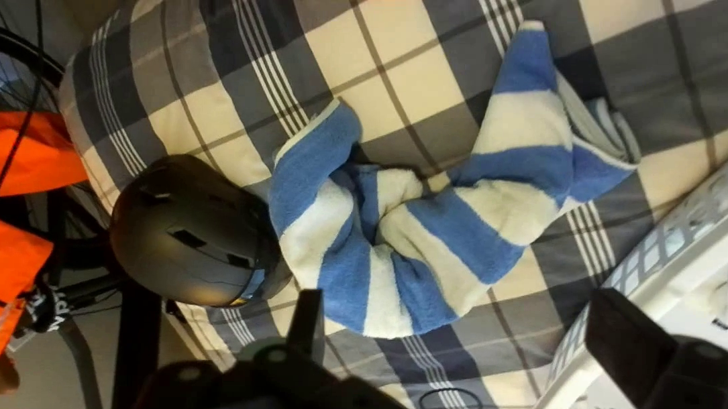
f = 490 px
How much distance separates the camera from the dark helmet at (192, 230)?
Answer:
Approximately 73.4 cm.
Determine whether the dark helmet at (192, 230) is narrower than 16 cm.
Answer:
Nope.
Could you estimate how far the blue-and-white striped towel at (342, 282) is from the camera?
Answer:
Approximately 62.1 cm.
